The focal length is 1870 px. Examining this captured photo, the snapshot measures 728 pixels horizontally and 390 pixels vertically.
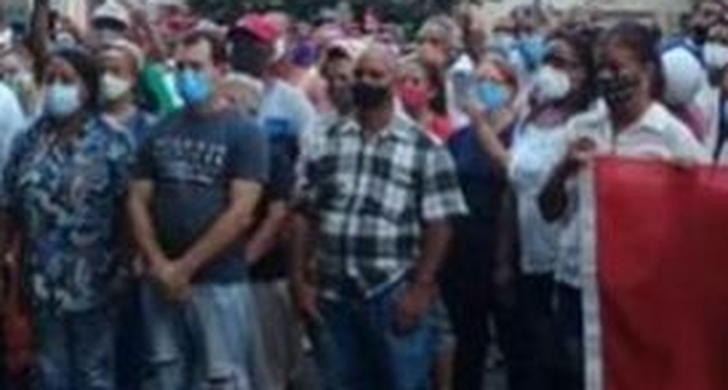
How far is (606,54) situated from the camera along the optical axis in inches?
242

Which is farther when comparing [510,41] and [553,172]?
[510,41]

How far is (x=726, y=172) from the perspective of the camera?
5.61 metres

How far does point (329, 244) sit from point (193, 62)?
0.85 meters

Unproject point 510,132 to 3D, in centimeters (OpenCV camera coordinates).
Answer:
(63, -27, 800)

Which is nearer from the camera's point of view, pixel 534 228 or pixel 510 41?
pixel 534 228

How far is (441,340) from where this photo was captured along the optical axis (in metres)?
8.04

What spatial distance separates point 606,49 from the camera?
6158 mm

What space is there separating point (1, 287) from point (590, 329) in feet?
8.31

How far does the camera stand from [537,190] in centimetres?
697

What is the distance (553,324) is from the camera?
23.3 ft

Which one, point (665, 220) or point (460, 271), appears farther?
point (460, 271)

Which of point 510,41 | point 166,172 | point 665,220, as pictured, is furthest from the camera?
point 510,41

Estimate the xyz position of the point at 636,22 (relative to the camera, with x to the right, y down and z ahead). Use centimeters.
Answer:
(92, -58, 630)

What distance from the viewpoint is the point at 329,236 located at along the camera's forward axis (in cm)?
670

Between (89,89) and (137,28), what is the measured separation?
2.77 metres

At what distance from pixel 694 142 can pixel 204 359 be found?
6.72 ft

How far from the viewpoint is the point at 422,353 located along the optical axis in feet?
22.0

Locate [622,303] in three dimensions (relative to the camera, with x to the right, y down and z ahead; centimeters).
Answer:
(82, 34, 595)

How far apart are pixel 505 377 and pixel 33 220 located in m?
2.65

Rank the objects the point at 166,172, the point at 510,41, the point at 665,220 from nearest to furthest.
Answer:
the point at 665,220
the point at 166,172
the point at 510,41

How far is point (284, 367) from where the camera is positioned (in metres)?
7.75

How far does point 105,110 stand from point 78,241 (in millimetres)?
508
